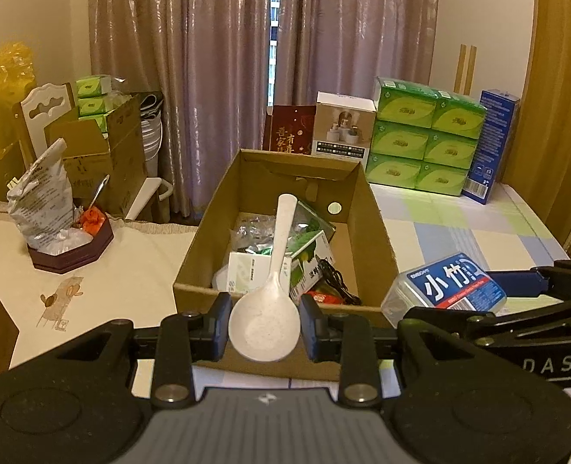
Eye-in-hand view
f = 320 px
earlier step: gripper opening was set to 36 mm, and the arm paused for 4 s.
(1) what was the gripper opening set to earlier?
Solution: the gripper opening was set to 36 mm.
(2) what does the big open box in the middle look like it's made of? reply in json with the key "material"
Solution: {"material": "cardboard"}
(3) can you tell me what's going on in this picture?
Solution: a dark gripper is holding a white spoon in front of an open cardboard box of packaged items, with more boxes and curtains behind it.
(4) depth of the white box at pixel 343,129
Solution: Around 67.0 cm.
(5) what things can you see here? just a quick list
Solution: spoon, cardboard boxes, green boxes, plastic bag, curtains, black gripper
